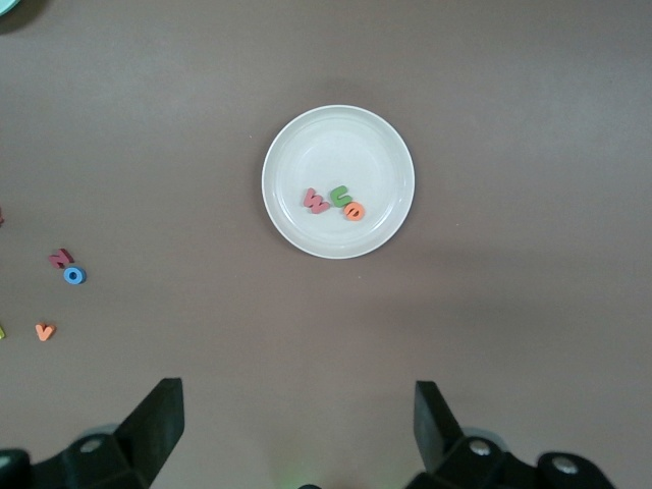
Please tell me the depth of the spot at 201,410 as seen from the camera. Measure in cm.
61.1 cm.
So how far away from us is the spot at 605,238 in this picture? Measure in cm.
56.1 cm.
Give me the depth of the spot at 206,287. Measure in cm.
56.5 cm.
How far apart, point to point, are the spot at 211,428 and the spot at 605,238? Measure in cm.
65.8 cm.
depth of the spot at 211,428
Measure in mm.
619 mm.
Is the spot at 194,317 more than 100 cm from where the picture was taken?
No.
